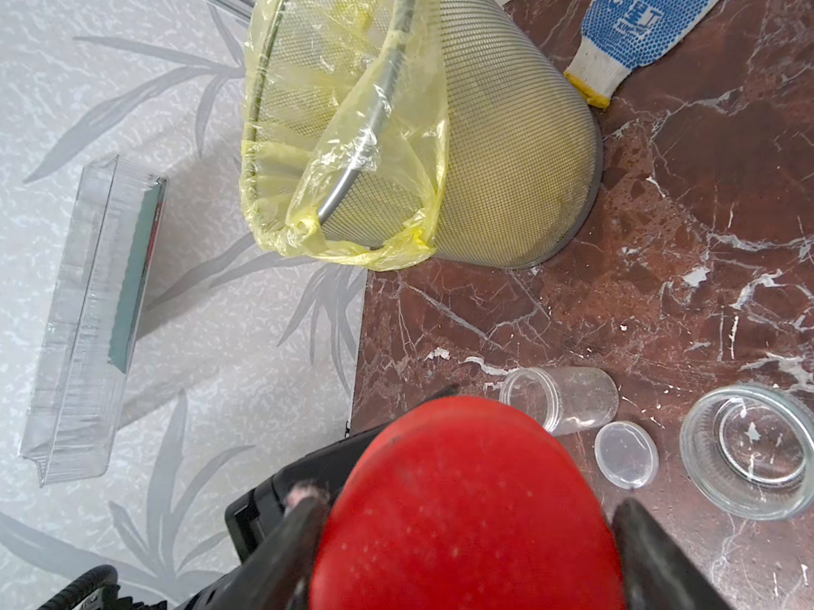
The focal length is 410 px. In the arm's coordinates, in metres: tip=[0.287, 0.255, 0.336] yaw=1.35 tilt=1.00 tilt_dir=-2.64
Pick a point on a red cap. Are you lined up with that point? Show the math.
Red cap: pixel (463, 520)
Going straight down, the gripper lands at: (466, 515)
Gap right in the image ≈ 0.017 m
Gap up in the image ≈ 0.006 m
Image right, in the arm's axes = (cos(yaw), sin(yaw)) = (cos(1.35), sin(1.35)) = (0.219, 0.976)
Image up, in the arm's axes = (-sin(yaw), cos(yaw)) = (-0.976, 0.219)
Move = gap right · image right + gap up · image up = 0.017 · (0.219, 0.976) + 0.006 · (-0.976, 0.219) = (-0.002, 0.018) m
Goal = tip + move = (0.287, 0.255) + (-0.002, 0.018) = (0.285, 0.273) m
Length of the move = √((-0.002)² + 0.018²) = 0.018 m
Lined up (within 0.02 m)? 0.018 < 0.02, so yes
